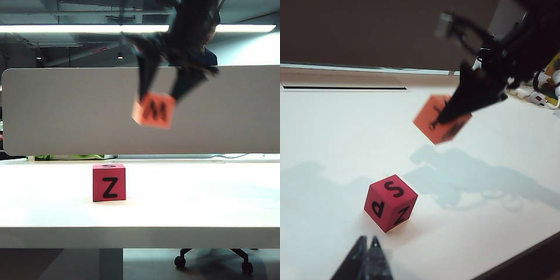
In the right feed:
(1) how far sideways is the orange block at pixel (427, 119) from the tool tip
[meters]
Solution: Best guess: 0.052 m right.
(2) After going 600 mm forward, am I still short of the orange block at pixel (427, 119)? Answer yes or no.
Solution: no
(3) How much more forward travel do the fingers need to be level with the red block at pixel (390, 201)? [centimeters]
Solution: Looks like 20.3 cm.
